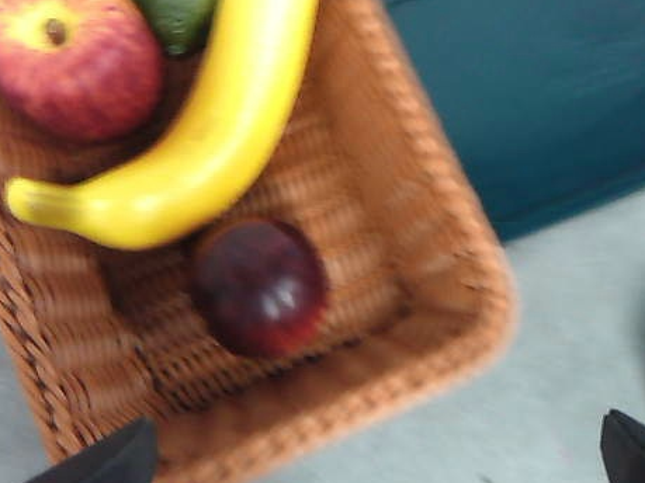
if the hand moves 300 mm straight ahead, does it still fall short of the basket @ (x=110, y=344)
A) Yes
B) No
B)
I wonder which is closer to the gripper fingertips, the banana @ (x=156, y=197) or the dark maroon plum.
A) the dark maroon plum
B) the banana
A)
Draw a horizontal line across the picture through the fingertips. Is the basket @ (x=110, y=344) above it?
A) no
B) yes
B)
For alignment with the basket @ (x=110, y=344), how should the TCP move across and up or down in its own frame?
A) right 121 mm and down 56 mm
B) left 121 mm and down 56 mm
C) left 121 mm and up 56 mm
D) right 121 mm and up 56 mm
B)
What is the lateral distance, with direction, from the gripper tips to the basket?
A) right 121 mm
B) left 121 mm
B)
